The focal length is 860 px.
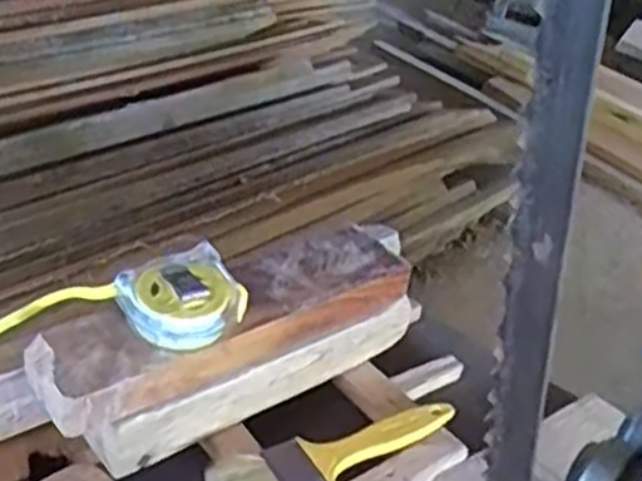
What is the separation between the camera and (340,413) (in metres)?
0.606

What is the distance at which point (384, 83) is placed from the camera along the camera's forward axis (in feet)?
6.499

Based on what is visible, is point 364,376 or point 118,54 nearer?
point 364,376

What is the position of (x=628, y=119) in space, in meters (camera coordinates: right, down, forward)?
(0.915, -0.360, 2.581)

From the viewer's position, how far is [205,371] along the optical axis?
51.5 cm

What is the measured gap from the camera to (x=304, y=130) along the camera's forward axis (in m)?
1.850

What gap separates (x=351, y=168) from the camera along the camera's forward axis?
1949 mm

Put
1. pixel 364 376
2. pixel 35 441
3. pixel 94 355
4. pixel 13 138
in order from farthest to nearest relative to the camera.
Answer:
pixel 13 138, pixel 364 376, pixel 35 441, pixel 94 355

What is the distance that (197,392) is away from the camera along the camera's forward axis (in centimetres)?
52.0

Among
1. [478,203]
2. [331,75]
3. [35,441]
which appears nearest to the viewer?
[35,441]

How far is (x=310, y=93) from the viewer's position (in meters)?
1.825

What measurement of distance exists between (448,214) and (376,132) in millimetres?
293

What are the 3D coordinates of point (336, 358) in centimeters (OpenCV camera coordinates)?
(1.1, 8.3, 60.1)

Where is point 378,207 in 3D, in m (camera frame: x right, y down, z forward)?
(0.131, -0.077, 1.987)

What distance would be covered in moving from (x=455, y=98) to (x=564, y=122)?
205.4cm

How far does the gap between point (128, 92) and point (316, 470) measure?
3.878 feet

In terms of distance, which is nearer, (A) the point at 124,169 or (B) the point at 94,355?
(B) the point at 94,355

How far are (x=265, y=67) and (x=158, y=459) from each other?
1.294 m

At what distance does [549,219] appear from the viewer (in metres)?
0.231

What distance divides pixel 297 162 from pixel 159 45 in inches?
16.65

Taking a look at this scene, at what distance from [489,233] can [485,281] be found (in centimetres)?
34.3

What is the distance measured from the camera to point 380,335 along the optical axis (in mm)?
622

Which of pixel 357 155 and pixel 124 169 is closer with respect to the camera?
pixel 124 169
